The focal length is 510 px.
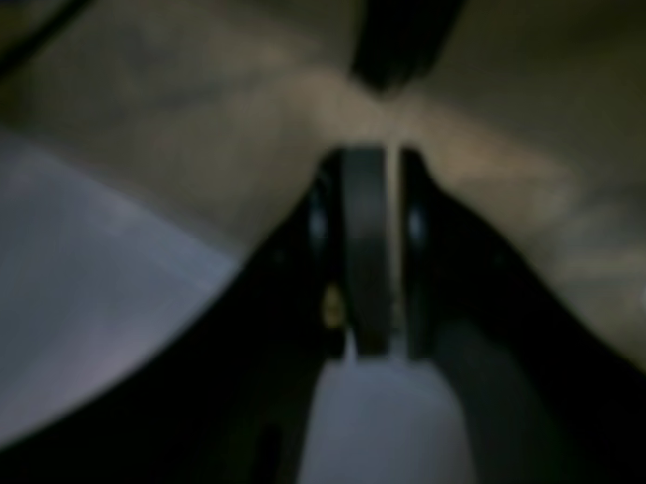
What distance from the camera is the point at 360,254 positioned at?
3.80 inches

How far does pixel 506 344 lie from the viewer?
64mm

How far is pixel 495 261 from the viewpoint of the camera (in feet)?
0.253

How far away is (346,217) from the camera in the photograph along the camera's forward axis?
0.313 ft

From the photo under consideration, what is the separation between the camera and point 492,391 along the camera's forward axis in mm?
73
